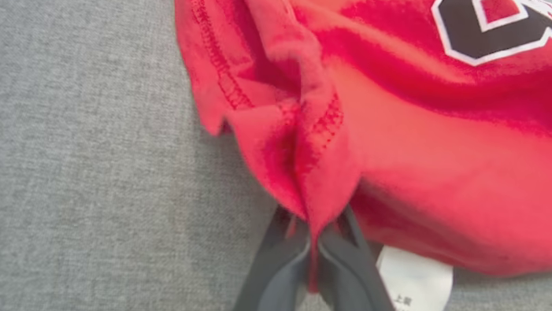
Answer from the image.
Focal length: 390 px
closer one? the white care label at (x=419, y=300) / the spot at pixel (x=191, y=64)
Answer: the white care label at (x=419, y=300)
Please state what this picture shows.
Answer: The picture shows a red garment being pinched by the dark jaws of a gripper above a grey, textured surface.
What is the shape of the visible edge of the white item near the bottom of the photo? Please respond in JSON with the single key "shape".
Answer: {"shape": "rounded"}
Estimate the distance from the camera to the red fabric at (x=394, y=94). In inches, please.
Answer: 7.2 inches
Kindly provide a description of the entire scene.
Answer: A red garment with visible stitching and a black and white print in the upper right lies on a grey, fabric-like surface. The dark jaws of a gripper, entering from the bottom of the view, hold a gathered fold of the garment. A white item with a rounded edge and small dark characters is partly visible beside the jaws.
